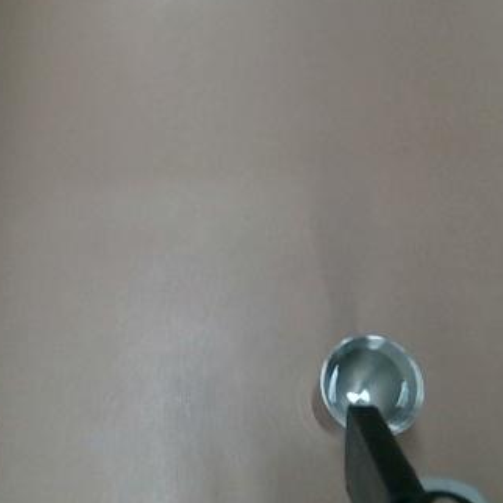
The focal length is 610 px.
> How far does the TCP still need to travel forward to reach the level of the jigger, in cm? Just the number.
22.0
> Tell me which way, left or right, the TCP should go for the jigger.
right
